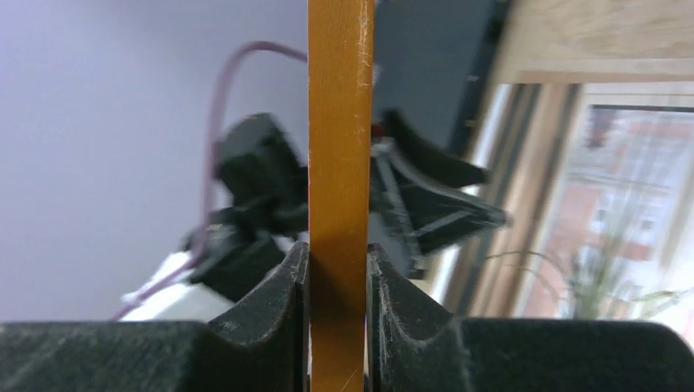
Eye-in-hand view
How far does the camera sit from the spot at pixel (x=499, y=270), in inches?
The camera is 19.6 in from the spot at pixel (x=499, y=270).
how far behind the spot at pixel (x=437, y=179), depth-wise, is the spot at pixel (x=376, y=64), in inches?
Depth difference is 13.3 in.
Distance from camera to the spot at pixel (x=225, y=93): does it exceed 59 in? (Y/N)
N
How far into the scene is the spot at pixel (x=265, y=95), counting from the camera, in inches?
29.4 in, roughly.
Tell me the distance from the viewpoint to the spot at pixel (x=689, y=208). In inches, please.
14.2 in or so.
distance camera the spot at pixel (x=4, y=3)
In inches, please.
Somewhere near 20.9 in.
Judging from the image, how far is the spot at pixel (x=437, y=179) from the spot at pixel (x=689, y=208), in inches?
Estimated: 8.9 in.
